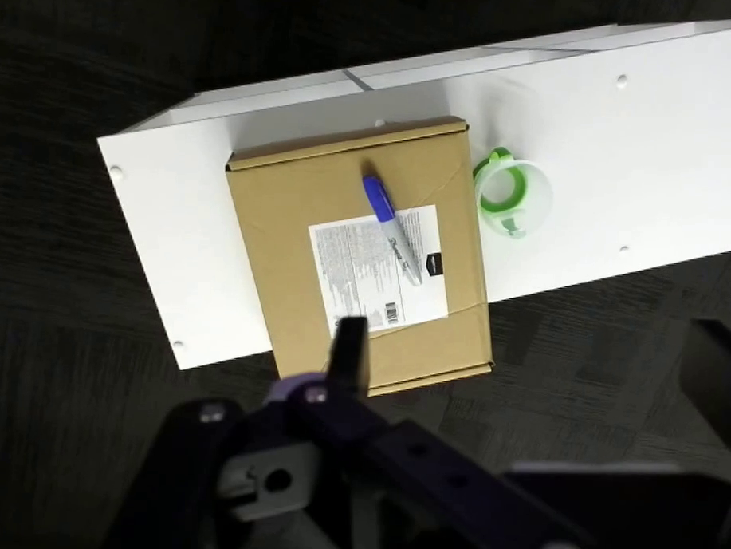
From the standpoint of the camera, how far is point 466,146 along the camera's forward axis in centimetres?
61.2

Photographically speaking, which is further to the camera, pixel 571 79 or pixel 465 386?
pixel 465 386

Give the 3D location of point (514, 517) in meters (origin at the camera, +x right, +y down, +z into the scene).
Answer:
(0.019, 0.031, 0.073)

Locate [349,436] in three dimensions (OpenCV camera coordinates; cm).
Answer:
(-0.3, 2.7, 9.9)

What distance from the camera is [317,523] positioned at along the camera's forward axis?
11.2 cm

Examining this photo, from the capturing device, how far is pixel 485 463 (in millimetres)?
1639

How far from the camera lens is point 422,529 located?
8.1cm

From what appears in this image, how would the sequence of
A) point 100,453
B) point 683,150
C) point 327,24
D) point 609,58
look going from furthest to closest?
point 100,453
point 327,24
point 683,150
point 609,58

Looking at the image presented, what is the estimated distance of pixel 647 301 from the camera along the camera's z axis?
1.486 m

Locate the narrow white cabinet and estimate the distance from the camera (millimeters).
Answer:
(701,141), 717 millimeters

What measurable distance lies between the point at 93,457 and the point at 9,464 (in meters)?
0.193

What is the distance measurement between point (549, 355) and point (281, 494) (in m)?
1.504

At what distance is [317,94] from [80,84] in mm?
693

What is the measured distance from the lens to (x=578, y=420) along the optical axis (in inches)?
63.48

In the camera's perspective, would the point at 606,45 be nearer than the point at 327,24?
Yes

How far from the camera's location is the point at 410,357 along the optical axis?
0.698 m

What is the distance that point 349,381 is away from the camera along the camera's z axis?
0.125 meters

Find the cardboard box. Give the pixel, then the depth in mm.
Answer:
(287, 228), 627 mm

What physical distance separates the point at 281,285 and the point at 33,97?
0.873 metres
